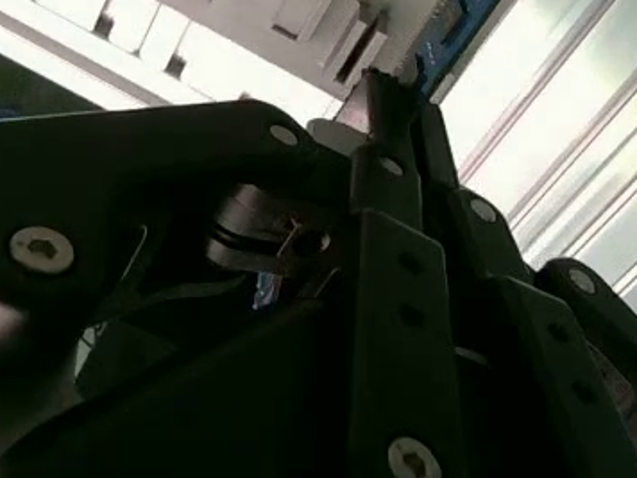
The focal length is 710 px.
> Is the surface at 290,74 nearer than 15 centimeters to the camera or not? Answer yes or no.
no
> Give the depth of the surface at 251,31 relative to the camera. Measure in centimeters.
Approximately 33.6 centimeters.
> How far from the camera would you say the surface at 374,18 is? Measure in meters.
It's about 0.319 meters away.
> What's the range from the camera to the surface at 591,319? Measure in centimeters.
The camera is 11.7 centimeters from the surface at 591,319.
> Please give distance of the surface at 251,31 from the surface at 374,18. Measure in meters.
approx 0.061 meters
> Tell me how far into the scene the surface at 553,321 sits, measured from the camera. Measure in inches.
It's roughly 3.9 inches from the lens.
